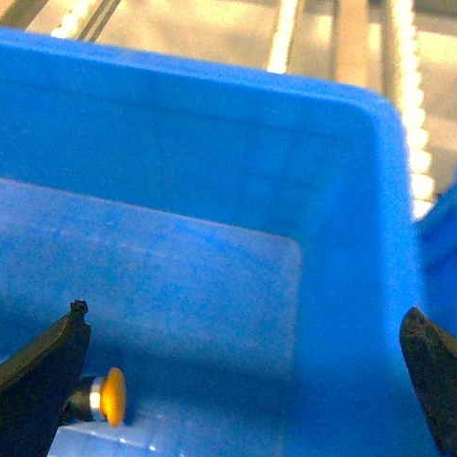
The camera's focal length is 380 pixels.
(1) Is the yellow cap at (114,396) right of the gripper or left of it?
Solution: left
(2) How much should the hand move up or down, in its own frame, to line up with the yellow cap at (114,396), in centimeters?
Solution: down 13.4 cm
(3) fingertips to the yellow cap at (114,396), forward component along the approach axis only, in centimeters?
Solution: ~8.0 cm
